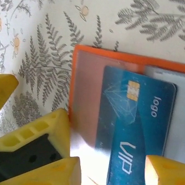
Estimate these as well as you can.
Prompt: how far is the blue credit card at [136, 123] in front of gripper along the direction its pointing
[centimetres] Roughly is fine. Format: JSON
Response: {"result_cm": 4}

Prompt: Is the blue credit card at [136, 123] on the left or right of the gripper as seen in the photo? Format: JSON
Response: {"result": "right"}

